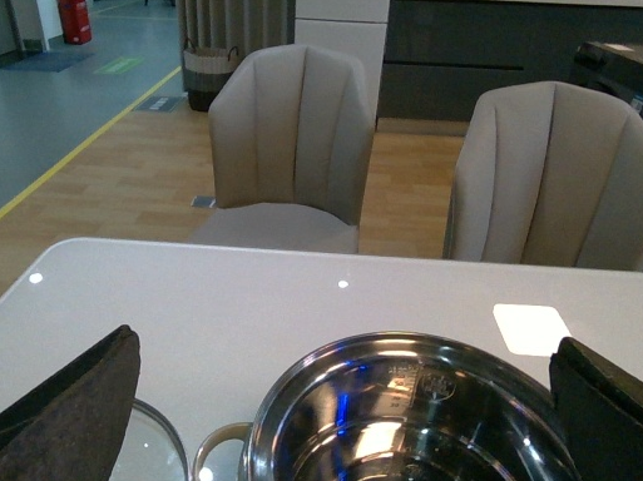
**Question:** Work out how far the spot at pixel (326, 408) is from the camera's viewpoint. Round it.
**Answer:** 16 inches

**Question:** Is it the case that the pot at (424, 436) lies farther from the camera than the spot at pixel (466, 303)?
**Answer:** nope

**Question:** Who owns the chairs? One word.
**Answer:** Unknown

**Question:** I'd like to know the distance between the pot at (424, 436) and the spot at pixel (326, 408). Round it.
**Answer:** 4 inches

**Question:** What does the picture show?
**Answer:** A shiny metal pot sits on a white table beside a partly visible glass lid, with two padded beige-grey chairs behind and dark gripper fingers at the edges.

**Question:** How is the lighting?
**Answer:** The scene is fairly evenly lit, with bright reflections on the shiny metal and the tabletop.

